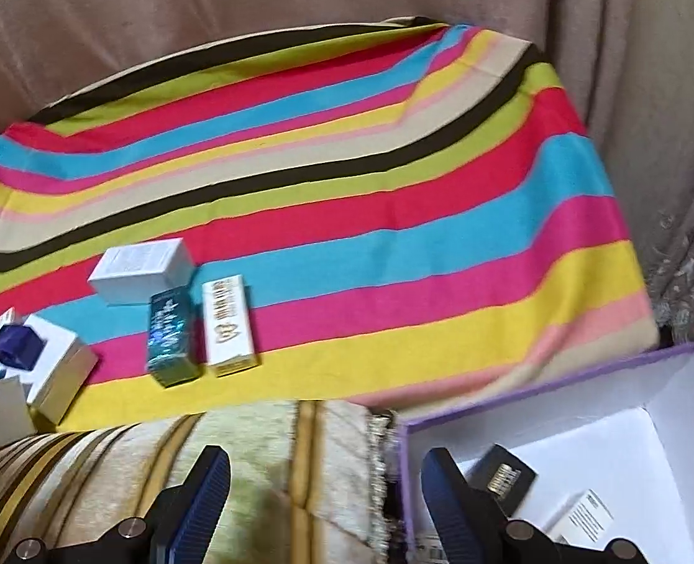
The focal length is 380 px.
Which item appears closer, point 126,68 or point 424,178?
point 424,178

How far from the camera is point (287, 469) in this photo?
15.4cm

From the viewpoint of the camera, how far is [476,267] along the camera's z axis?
0.950 ft

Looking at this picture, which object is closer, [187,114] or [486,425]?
[486,425]

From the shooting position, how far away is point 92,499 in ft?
0.395

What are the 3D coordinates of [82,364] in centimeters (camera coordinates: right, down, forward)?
(-20.0, 5.4, 23.7)

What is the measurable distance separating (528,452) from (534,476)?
102 mm

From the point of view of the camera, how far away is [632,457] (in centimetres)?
27.0

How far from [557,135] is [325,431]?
1.021 feet

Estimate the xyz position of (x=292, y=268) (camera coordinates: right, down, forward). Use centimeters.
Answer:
(-4.4, -1.1, 31.1)

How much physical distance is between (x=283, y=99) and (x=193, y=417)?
1.799 feet

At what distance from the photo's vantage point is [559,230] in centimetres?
25.4

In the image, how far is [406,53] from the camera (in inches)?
22.40

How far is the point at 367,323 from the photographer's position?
0.874ft

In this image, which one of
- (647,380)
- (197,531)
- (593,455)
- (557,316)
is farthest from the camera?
(593,455)

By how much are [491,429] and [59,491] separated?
26.8 cm

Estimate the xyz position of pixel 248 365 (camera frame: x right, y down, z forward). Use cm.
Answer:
(-6.4, 5.4, 24.1)

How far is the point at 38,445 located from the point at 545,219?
0.392 meters

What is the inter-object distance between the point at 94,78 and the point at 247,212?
1.626ft

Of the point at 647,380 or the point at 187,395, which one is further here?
the point at 647,380

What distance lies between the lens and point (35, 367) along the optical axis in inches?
8.41

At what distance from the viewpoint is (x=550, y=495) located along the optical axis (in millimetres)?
259

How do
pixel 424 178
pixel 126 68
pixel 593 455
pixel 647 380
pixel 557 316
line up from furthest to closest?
pixel 126 68, pixel 424 178, pixel 593 455, pixel 647 380, pixel 557 316
